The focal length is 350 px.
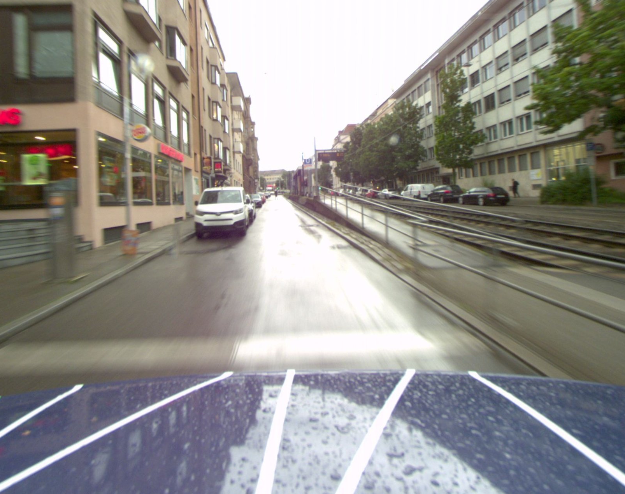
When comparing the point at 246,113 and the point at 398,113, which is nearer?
the point at 398,113

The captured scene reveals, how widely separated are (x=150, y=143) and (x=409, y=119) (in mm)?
39726

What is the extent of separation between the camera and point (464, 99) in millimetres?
34931

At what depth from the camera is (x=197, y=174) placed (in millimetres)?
22240

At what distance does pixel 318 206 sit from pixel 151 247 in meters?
12.6

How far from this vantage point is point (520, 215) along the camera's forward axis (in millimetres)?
16881

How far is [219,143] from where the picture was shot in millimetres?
29232

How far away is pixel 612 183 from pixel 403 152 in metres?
24.8

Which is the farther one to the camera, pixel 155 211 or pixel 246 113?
pixel 246 113

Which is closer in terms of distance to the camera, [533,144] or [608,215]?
[608,215]

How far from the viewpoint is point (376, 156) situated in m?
48.4

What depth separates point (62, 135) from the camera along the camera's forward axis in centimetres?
898

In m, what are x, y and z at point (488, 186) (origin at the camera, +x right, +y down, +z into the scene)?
(15.05, -5.35, 30.96)

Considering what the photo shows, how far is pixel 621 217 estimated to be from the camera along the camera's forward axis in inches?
657

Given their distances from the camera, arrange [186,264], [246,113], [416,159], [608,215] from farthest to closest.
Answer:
1. [246,113]
2. [416,159]
3. [608,215]
4. [186,264]

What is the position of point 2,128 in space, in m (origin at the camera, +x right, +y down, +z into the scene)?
(-8.38, -3.16, 8.70)

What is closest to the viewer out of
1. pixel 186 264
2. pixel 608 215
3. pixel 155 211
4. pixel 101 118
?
pixel 186 264

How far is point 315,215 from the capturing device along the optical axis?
65.0 feet

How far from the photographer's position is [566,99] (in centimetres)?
1849

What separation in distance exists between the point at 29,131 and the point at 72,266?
224 inches

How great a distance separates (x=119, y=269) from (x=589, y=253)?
11.0 meters

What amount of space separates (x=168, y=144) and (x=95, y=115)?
265 inches

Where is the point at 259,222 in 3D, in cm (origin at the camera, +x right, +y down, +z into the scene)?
(-292, -140, 1892)
